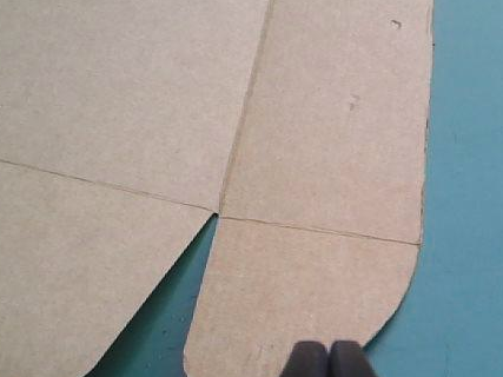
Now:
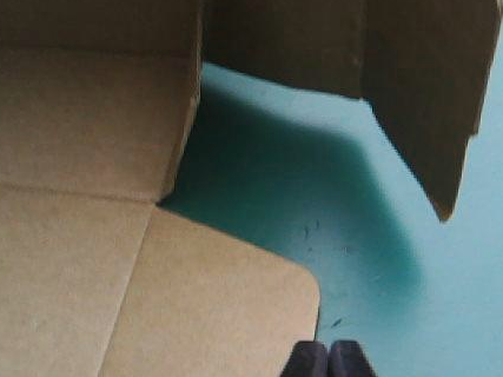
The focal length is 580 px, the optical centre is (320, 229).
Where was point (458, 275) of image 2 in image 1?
[472, 233]
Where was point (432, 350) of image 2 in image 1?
[443, 310]
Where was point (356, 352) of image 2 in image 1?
on the gripper
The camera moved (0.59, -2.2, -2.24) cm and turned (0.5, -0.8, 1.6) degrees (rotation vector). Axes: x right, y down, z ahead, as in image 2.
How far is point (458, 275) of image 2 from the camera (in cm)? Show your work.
In image 1: (472, 233)
Lens distortion: small
With the camera's turn undone = (472, 233) rotated by (-0.5, 0.8, -1.6) degrees = (481, 234)
Shift in y = 234 - 275 = -41 px
Pixels from centre = 234 - 229 = 5 px
Depth = (focal length × move down - pixels from centre × move ahead) / shift = (580 × (-2.2) - 5 × (-2.24)) / (-41) = (-1276 - (-11.2)) / (-41) = -1264.8 / (-41) = 30.8 cm
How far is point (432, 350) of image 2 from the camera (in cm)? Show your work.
In image 1: (443, 310)
Lens distortion: small
With the camera's turn undone = (443, 310) rotated by (-0.5, 0.8, -1.6) degrees = (454, 312)
Shift in y = 312 - 350 = -38 px
Pixels from centre = 312 - 229 = 83 px
Depth = (focal length × move down - pixels from centre × move ahead) / shift = (580 × (-2.2) - 83 × (-2.24)) / (-38) = (-1276 - (-185.92)) / (-38) = -1090.08 / (-38) = 28.7 cm
